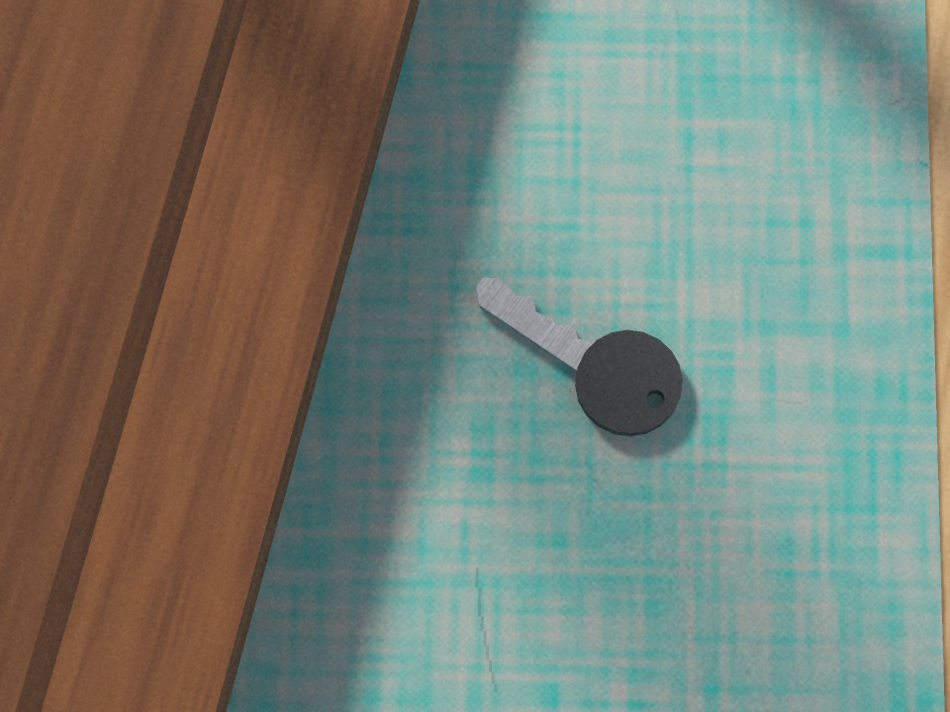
How far from the camera would you say the spot at pixel (122, 522) is in centimetres?
Answer: It's 58.0 cm away.
Along the viewing direction, how far away is the key at (597, 364) in centimetres?
Answer: The depth is 60.4 cm.
Where along the depth axis is the spot at pixel (332, 310), counting from the camera in centimetres?
Answer: Somewhere near 60.6 cm.
Guess how far the spot at pixel (259, 449) is from the lens. (Unit: centimetres)
Answer: I'd say 58.4 cm.
